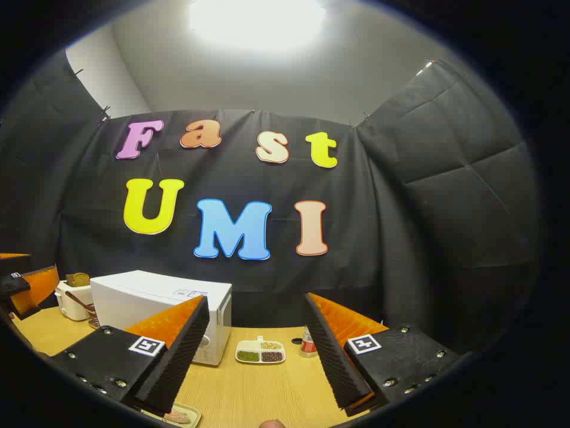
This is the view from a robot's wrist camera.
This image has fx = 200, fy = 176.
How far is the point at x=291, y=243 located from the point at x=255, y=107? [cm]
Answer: 219.4
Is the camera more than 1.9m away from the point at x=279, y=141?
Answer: nope
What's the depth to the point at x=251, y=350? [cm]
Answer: 45.3
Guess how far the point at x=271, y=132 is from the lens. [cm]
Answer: 105.1
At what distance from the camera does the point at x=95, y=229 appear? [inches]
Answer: 24.0
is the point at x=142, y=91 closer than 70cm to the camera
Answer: nope
